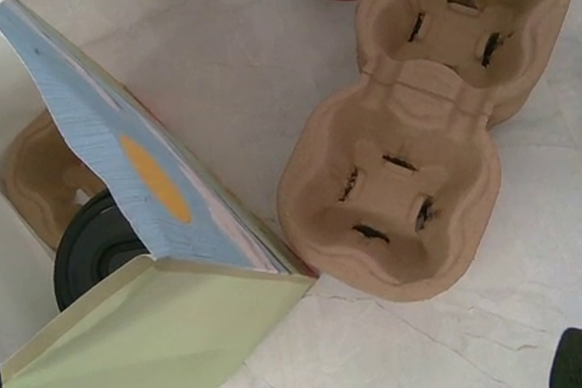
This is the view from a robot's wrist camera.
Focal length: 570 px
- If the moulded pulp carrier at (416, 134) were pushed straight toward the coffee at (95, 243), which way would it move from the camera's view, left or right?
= left
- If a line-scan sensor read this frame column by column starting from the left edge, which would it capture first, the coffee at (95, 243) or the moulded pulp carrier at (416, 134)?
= the coffee
